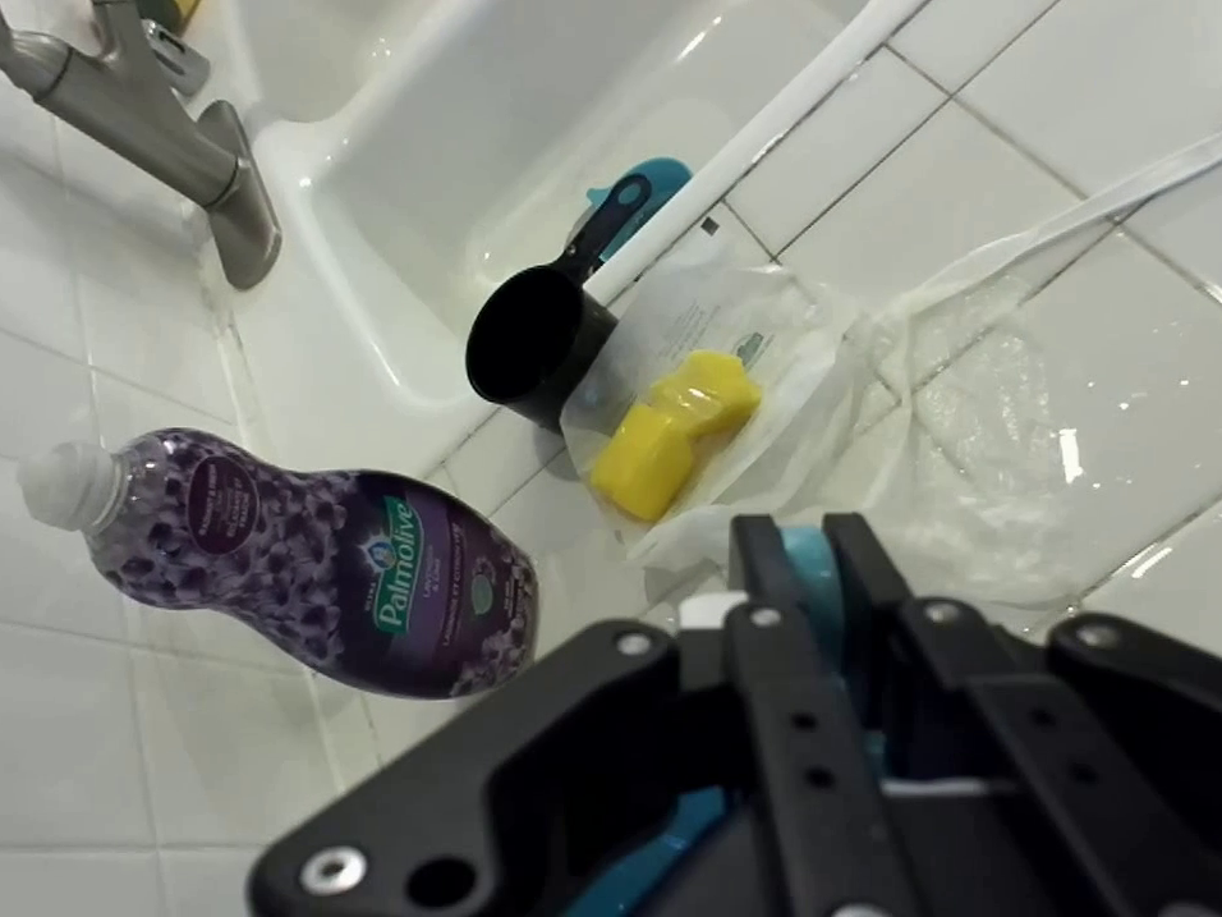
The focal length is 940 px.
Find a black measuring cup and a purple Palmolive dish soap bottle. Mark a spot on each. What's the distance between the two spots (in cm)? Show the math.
Black measuring cup: pixel (543, 326), depth ≈ 49.6 cm
Purple Palmolive dish soap bottle: pixel (345, 560), depth ≈ 39.1 cm
Difference in the image plane ≈ 13.4 cm
Depth difference = 49.6 − 39.1 = 10.5 cm
Total distance = √(difference in the image plane² + depth difference²) = √(13.4² + 10.5²) = 17.0 cm
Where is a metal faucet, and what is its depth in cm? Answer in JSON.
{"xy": [106, 90], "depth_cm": 70.9}
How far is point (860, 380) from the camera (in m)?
0.424
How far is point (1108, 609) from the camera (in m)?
0.342
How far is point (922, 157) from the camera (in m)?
0.450
